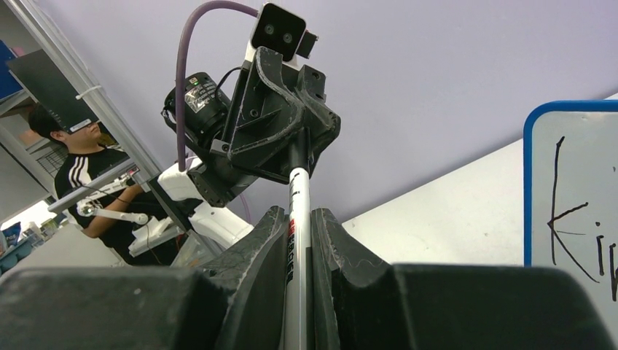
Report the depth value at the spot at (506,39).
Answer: 629 mm
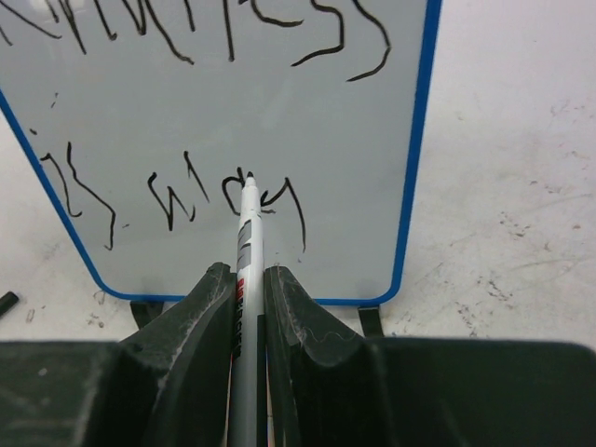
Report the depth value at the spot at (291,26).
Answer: 167 mm
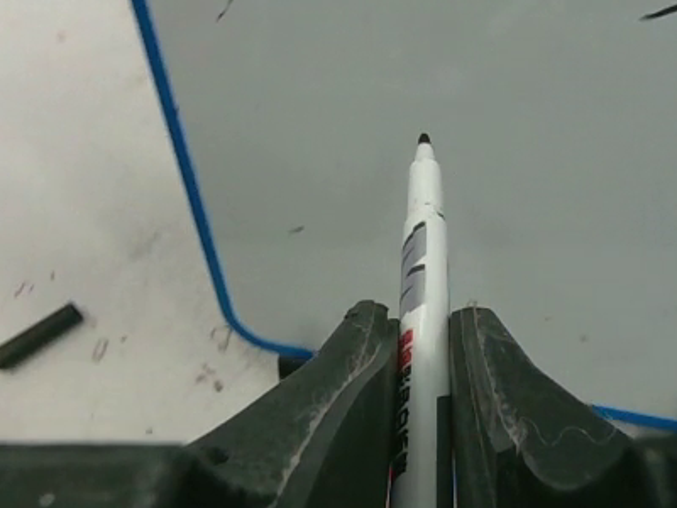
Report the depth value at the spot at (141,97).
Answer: 453 mm
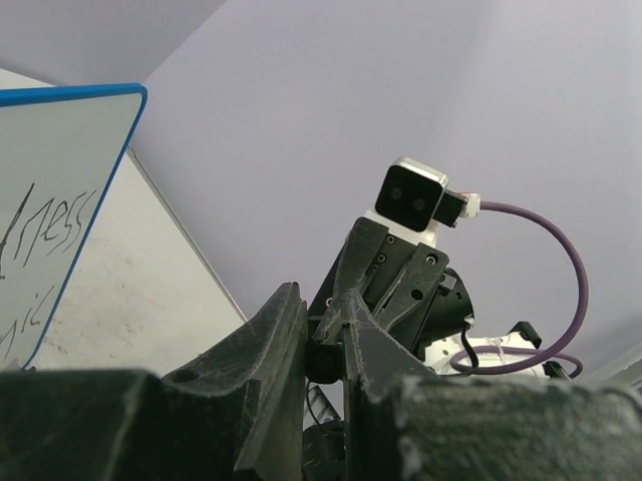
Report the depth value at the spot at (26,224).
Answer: 265 mm
